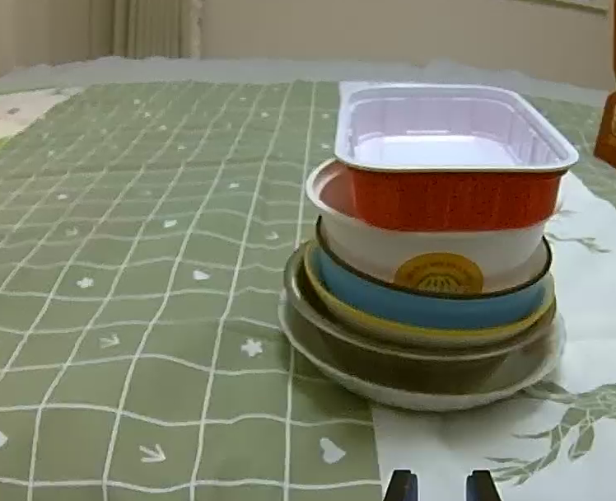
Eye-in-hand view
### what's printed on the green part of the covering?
white grid lines with little hearts, flowers and arrows

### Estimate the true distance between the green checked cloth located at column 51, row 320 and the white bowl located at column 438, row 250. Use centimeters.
approx. 29.7 cm

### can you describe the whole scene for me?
a stack of bowls in different colours sits on a surface covered with green and white patterned cloth, with a red rectangular container on top. two dark gripper tips poke in at the bottom edge. there's a pale wall and what looks like a curtain in the background.

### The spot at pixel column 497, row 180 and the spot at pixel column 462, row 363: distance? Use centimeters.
approx. 10.7 cm

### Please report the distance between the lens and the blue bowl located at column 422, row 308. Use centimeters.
approx. 31.8 cm

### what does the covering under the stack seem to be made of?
it looks like it's made of fabric.

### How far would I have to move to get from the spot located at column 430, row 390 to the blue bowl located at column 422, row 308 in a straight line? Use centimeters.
approx. 4.8 cm

